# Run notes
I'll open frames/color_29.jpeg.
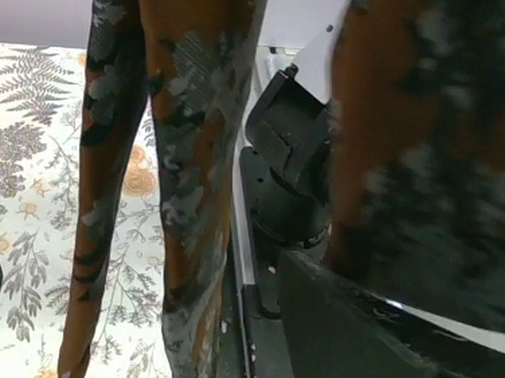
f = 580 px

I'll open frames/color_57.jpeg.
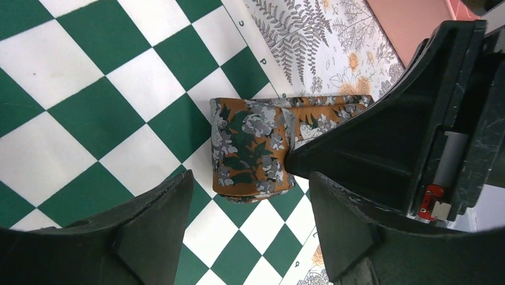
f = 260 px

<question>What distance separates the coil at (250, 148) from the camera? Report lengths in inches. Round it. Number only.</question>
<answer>6</answer>
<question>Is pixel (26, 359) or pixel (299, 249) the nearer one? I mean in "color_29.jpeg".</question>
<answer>pixel (26, 359)</answer>
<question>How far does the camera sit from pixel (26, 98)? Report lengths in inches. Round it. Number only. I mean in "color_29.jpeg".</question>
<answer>24</answer>
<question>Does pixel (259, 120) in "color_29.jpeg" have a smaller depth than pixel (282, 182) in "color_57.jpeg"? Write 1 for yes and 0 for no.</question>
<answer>0</answer>
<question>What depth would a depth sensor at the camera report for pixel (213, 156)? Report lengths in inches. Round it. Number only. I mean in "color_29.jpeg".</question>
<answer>5</answer>
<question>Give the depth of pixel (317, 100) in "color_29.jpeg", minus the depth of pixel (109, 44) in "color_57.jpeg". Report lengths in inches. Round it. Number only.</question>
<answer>10</answer>
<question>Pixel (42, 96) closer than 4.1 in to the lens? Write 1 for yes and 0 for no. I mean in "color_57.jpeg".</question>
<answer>0</answer>
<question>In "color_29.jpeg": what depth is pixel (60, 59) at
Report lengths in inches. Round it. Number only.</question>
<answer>26</answer>
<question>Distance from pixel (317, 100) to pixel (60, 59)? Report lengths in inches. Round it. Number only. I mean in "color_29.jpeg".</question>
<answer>15</answer>
